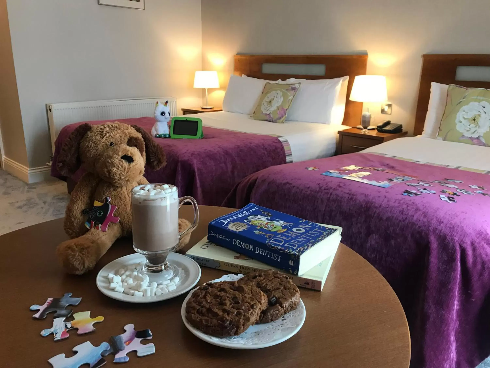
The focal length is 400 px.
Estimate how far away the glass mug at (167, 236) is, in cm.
85.2
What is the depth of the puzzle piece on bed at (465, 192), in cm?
158.9
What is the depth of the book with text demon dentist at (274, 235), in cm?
96.0
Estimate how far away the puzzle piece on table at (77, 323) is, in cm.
73.5
